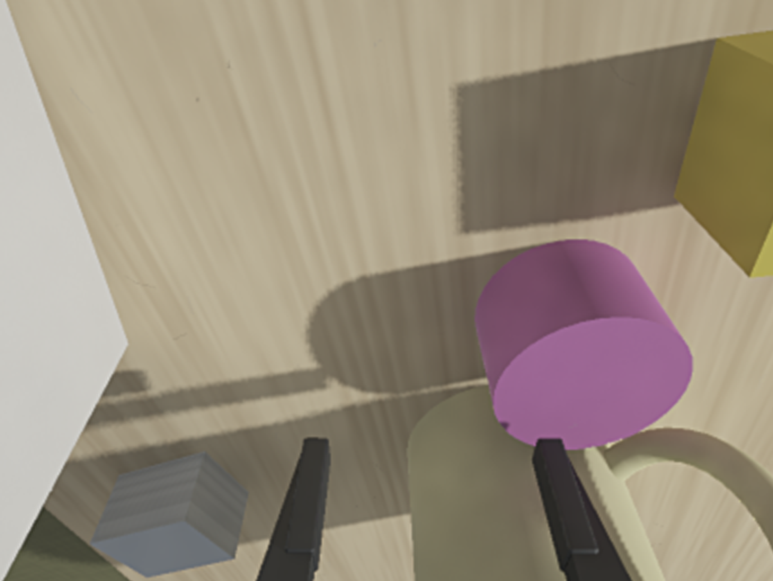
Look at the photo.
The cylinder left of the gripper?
No
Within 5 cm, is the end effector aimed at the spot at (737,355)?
No
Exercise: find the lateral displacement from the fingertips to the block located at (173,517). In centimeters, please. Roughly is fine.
left 8
